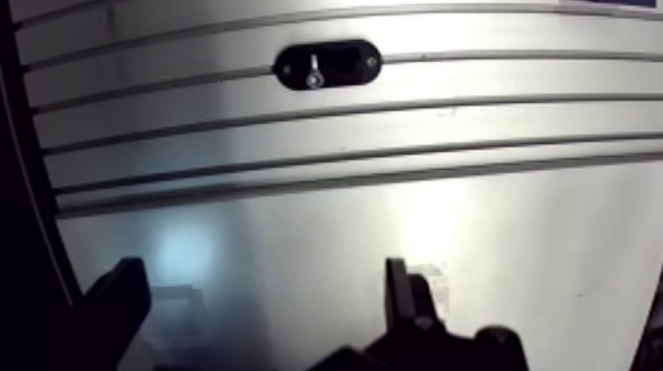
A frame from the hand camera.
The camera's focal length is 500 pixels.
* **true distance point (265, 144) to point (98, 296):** 38.6cm
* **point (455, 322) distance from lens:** 60.5cm
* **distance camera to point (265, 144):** 51.4cm
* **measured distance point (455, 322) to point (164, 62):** 46.6cm
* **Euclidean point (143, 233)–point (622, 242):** 60.2cm
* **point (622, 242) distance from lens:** 57.1cm
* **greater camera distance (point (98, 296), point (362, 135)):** Point (362, 135)
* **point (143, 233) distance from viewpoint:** 53.3cm
